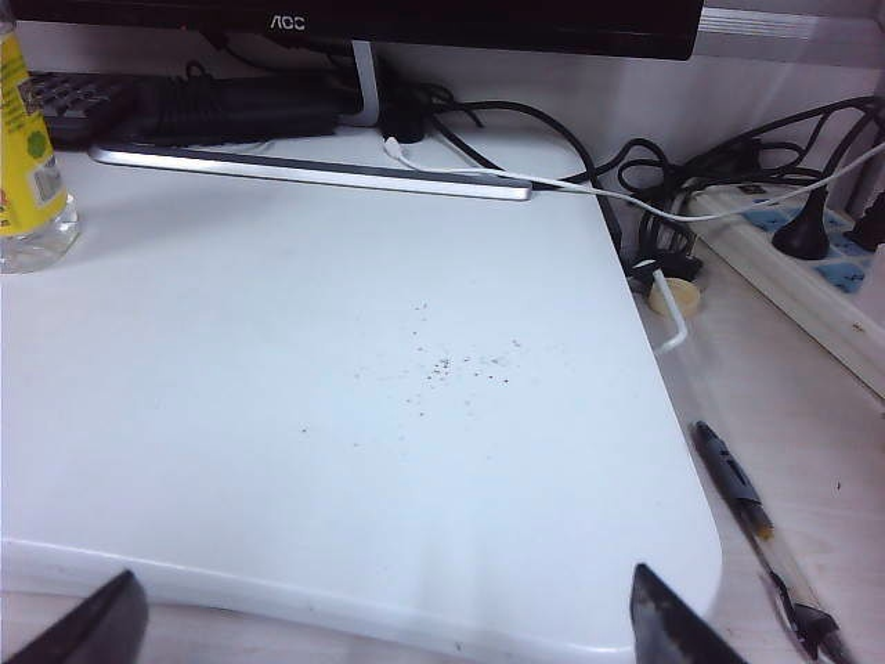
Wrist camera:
For a straight-on approach to the pen at [812, 625], what lateral and vertical repositioning does the gripper need first? 144 mm right, 138 mm down
Relative to where the hand is now, is the power strip at [816, 291] left or right? right
How far forward of the tool tip is the power strip at [816, 291], along the tool axis? 298 mm
